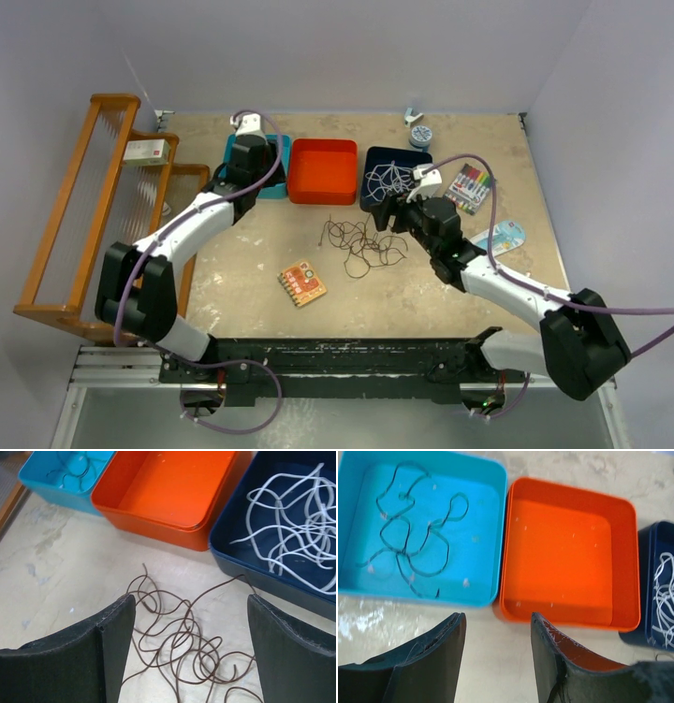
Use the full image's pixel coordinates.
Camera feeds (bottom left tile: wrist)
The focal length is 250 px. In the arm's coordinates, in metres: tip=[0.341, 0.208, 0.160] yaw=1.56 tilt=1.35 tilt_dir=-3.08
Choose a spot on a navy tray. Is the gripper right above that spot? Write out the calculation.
Navy tray: pixel (289, 593)
Spot straight below the gripper: (231, 640)
Gap right in the picture ≈ 0.067 m
Gap up in the picture ≈ 0.039 m
Picture right, in the arm's axes = (cos(yaw), sin(yaw)) = (cos(1.56), sin(1.56)) = (0.011, 1.000)
Picture up, in the arm's axes = (-sin(yaw), cos(yaw)) = (-1.000, 0.011)
Move = gap right × picture right + gap up × picture up = 0.067 × (0.011, 1.000) + 0.039 × (-1.000, 0.011) = (-0.038, 0.067) m
Target = tip + move = (0.341, 0.208) + (-0.038, 0.067) = (0.303, 0.275) m
Length of the move = √((-0.038)² + 0.067²) = 0.077 m
Lined up (within 0.02 m)? 0.077 ≥ 0.02, so no
